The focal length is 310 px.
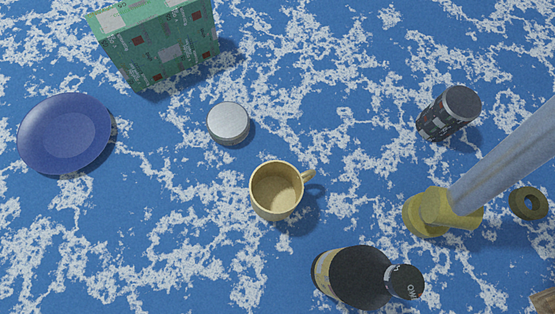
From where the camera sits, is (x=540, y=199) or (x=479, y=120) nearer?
(x=540, y=199)

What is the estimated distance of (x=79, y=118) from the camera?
62.0 cm

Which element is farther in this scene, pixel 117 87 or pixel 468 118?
pixel 117 87

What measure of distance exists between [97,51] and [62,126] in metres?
0.184

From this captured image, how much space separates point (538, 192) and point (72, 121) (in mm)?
926

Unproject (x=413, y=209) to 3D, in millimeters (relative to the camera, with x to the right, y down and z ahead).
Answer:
(248, 96, 568)

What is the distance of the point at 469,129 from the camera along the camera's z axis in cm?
66.9

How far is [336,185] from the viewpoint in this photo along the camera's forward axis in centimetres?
61.1

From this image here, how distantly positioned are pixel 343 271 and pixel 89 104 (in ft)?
1.870

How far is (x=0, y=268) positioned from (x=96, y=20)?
44.8 cm

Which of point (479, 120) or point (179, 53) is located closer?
point (179, 53)

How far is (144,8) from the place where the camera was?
524 millimetres

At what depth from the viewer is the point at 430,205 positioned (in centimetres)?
50.8

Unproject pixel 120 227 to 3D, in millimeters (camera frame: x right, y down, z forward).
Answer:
(-282, 127, 562)

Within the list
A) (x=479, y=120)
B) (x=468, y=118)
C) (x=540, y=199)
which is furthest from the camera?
(x=479, y=120)

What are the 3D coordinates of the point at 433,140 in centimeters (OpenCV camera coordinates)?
(32.3, -3.3, 64.4)

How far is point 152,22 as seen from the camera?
525mm

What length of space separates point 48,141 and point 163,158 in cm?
22.1

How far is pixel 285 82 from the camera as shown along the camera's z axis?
26.77 inches

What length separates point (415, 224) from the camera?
0.560 meters

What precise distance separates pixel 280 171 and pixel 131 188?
11.11 inches

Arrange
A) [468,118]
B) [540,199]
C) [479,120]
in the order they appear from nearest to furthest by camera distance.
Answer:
[468,118], [540,199], [479,120]

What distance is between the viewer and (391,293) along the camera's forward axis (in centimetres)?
28.2
